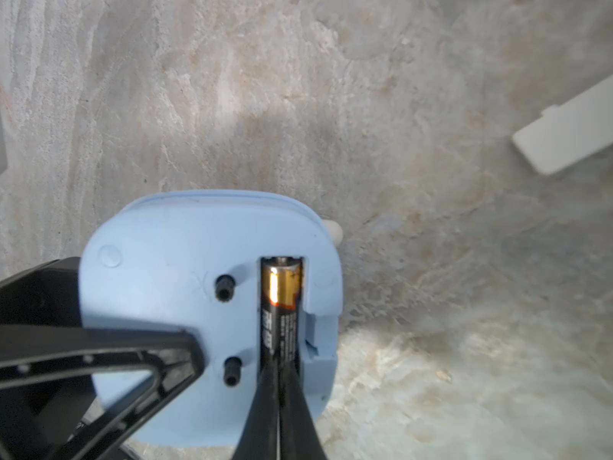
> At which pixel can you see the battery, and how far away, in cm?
(x=279, y=314), 8.8 centimetres
